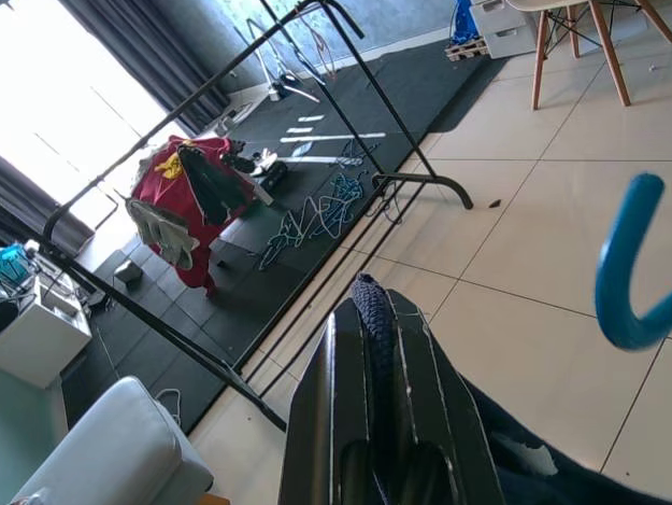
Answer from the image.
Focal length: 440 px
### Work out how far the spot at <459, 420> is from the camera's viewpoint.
6.9 cm

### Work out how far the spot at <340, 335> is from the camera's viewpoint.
8.2 cm

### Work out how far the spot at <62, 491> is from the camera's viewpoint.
115.1 cm

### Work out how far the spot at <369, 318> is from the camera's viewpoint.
8.8 cm

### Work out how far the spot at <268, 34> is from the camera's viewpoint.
127.1 cm

